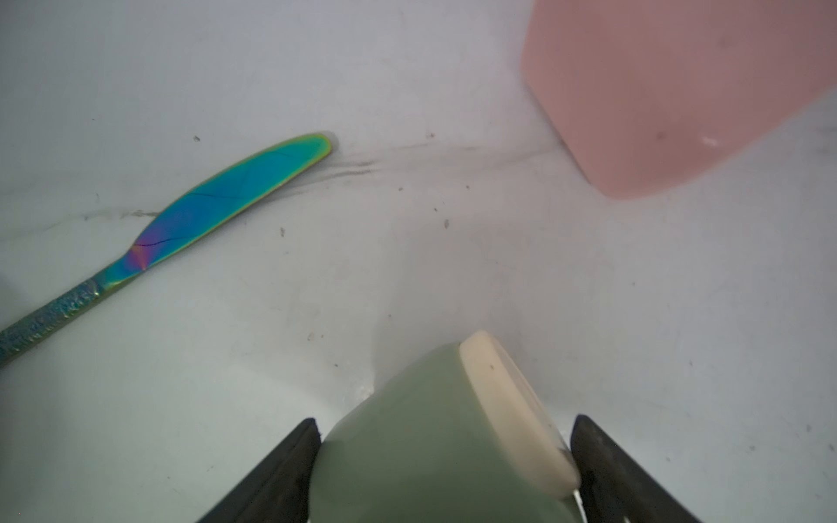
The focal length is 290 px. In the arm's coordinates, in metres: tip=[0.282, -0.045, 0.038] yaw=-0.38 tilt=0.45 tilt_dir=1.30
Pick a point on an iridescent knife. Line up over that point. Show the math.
Iridescent knife: pixel (239, 186)
Spot straight below the gripper: (437, 390)
Error right in the image ≈ -0.080 m
Error up in the image ≈ 0.080 m
Image right, in the arm's axes = (cos(yaw), sin(yaw)) = (cos(-0.38), sin(-0.38)) = (0.929, -0.371)
Image up, in the arm's axes = (-sin(yaw), cos(yaw)) = (0.371, 0.929)
Move = error right · image right + error up · image up = -0.080 · (0.929, -0.371) + 0.080 · (0.371, 0.929) = (-0.045, 0.104) m
New position = tip + move = (0.282, -0.045) + (-0.045, 0.104) = (0.237, 0.059) m
Length of the move = √((-0.045)² + 0.104²) = 0.113 m
Lined up before moving (within 0.02 m)? 0.113 ≥ 0.02, so no
